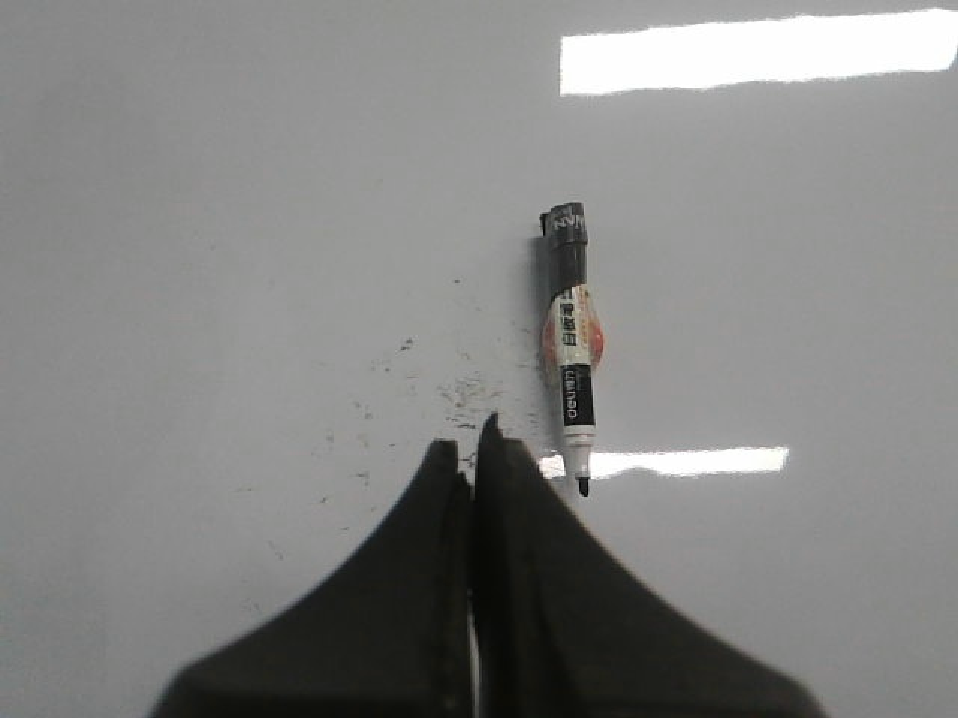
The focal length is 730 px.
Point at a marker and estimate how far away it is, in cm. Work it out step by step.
Position in the image: (574, 340)
Endpoints: (556, 207), (589, 474)
Span in pixels = sqrt((589 - 556)^2 + (474 - 207)^2) = 269 px
True span ≈ 12.9 cm
Distance = focal length * true span / span in pixels = 730 * 12.9 / 269 = 35.0 cm
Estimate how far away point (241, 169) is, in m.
0.385
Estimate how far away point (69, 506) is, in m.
0.345
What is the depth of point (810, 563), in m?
0.340
